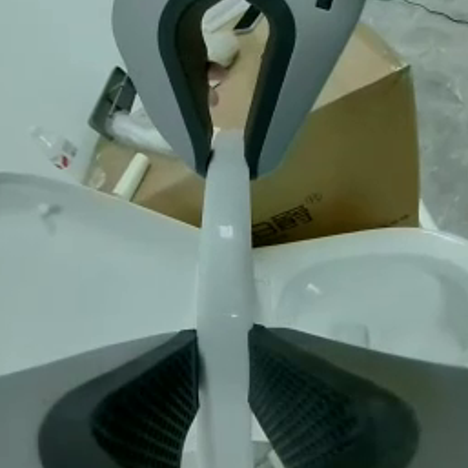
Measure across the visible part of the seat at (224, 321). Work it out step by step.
Real size ≈ 2.3 cm
Endpoints: (197, 321), (252, 321)
Apparent size = 252 - 197 = 55 px
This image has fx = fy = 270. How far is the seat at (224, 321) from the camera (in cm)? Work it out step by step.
Distance from the camera = focal length · real size / apparent size = 270 · 2.3 / 55 = 11.3 cm
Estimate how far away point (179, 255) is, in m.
0.521
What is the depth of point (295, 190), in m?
0.504
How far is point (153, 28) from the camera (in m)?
0.100
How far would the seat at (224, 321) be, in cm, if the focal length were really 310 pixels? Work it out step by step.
Distance from the camera = focal length · real size / apparent size = 310 · 2.3 / 55 = 13.0 cm
